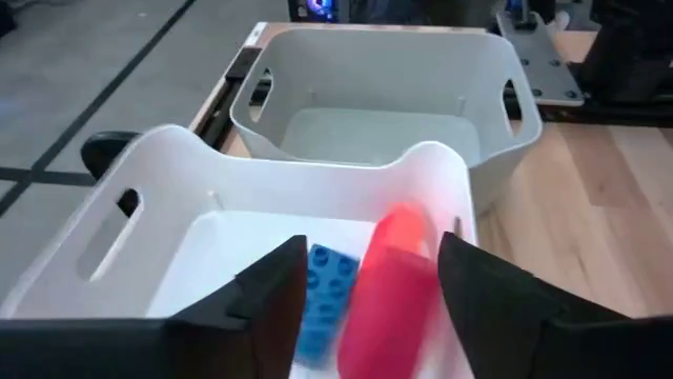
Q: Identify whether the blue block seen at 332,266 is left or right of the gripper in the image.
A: left
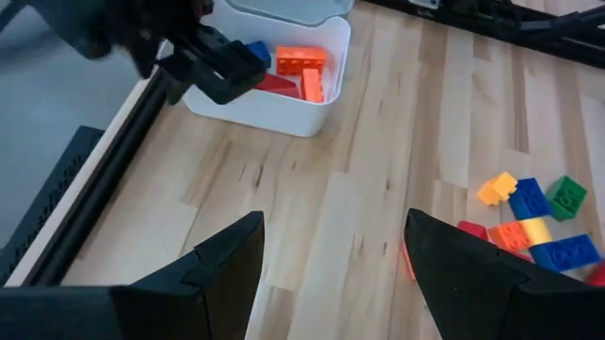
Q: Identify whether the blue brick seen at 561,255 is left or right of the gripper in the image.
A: right
